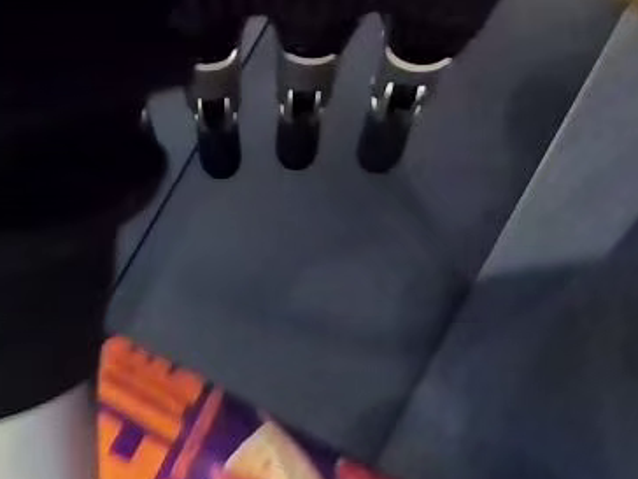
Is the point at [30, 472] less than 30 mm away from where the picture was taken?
No.
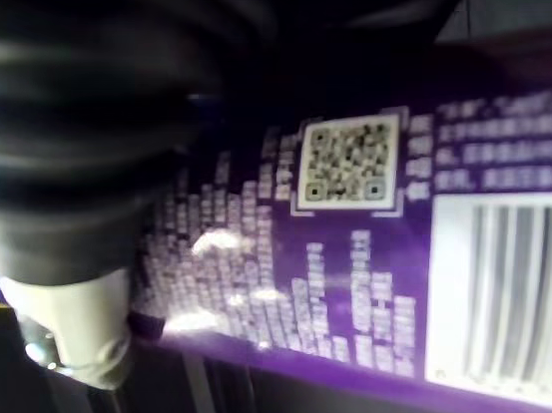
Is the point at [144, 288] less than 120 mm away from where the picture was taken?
Yes.
